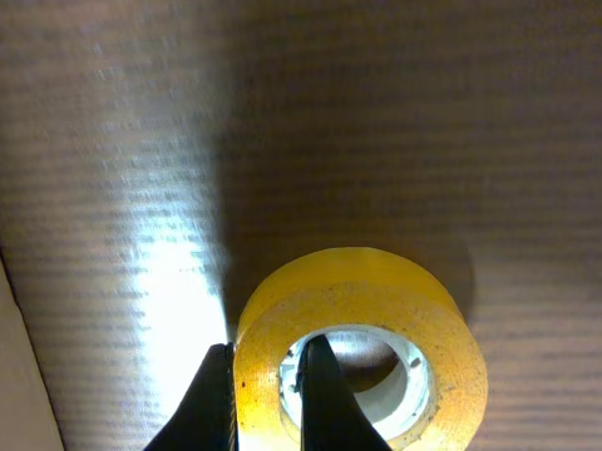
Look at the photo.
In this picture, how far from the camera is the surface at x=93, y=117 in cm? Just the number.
8.7
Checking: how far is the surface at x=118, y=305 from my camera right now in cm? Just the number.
10.2
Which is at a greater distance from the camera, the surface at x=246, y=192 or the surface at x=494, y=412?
surface at x=494, y=412
